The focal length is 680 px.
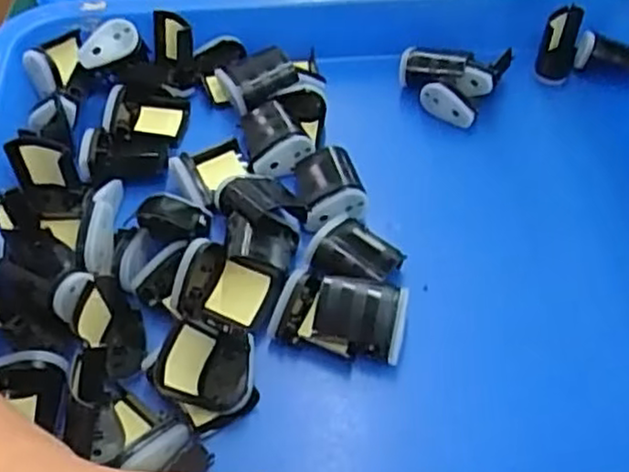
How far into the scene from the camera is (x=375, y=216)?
361 millimetres

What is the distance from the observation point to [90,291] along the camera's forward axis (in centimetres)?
29.8

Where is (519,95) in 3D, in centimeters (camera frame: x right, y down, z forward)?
(13.4, -9.1, 43.7)

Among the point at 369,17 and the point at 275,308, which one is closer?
the point at 275,308

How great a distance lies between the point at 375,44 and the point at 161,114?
0.145 metres

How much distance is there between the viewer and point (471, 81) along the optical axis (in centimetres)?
40.7

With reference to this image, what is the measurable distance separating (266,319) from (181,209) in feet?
0.255

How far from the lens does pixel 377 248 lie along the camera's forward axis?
341mm

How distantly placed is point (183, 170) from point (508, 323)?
0.626 ft

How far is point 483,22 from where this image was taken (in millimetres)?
438

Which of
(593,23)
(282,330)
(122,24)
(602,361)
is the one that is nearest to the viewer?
(282,330)

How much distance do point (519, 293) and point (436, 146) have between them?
0.102 meters

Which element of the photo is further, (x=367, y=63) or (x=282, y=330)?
(x=367, y=63)

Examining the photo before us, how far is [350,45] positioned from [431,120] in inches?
3.06

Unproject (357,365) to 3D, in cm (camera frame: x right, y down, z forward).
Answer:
(2.0, 6.0, 31.6)

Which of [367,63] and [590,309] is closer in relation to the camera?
[590,309]

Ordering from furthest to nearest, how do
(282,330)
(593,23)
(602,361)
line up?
(593,23) > (602,361) > (282,330)

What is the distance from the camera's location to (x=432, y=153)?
405 mm

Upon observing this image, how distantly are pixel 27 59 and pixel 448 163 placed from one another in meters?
0.248

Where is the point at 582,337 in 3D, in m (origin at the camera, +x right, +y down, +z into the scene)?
(0.144, 0.054, 0.357)

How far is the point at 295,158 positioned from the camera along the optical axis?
37.8 centimetres

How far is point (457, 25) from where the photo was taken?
441 mm

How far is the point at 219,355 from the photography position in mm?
295
